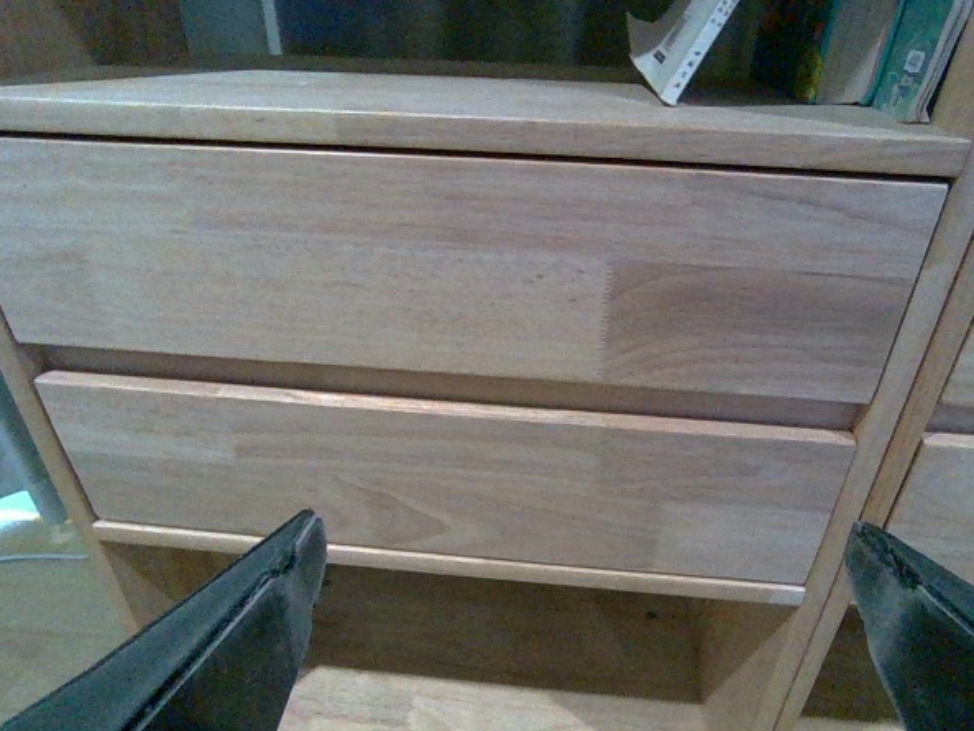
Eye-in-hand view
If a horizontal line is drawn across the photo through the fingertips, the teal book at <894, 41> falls above it.
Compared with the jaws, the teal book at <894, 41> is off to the right.
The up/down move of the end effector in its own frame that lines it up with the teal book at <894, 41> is 2.5 in up.
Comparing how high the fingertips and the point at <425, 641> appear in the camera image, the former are higher.
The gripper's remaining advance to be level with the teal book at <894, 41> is 14.0 in.
